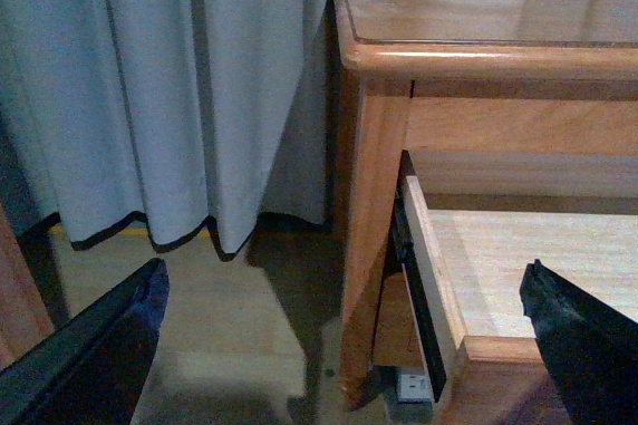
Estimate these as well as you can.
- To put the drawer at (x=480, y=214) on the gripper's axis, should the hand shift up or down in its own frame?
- Shift down.
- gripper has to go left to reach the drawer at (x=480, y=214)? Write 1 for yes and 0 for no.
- 0
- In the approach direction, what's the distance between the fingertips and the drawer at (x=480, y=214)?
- The drawer at (x=480, y=214) is 25.4 centimeters ahead.
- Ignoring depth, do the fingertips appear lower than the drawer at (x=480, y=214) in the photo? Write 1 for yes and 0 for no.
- 1.
